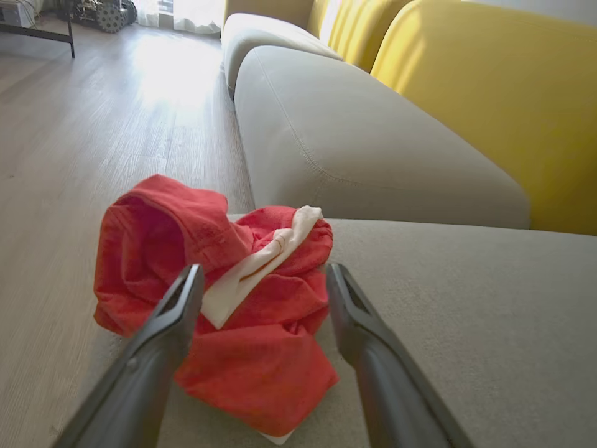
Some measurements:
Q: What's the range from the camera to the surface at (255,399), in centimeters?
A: approx. 16.6 cm
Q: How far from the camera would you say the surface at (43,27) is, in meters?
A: approx. 2.160 m
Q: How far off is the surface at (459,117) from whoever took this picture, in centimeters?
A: approx. 97.4 cm
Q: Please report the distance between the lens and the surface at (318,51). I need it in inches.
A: approx. 61.1 in
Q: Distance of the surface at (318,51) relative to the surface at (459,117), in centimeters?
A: approx. 87.4 cm
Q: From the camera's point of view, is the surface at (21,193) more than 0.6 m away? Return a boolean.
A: true
